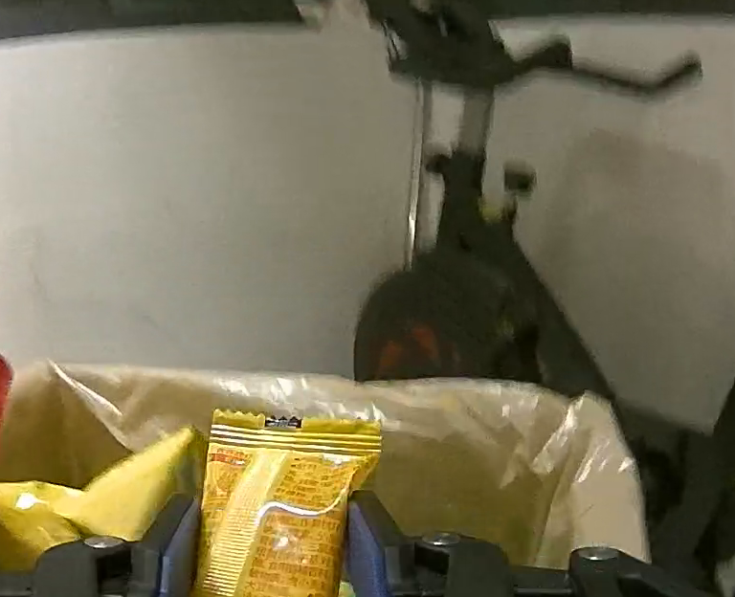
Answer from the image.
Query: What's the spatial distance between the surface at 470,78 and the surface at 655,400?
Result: 696 mm
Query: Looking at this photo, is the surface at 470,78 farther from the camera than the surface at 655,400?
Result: Nope
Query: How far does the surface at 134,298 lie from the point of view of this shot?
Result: 1223 mm
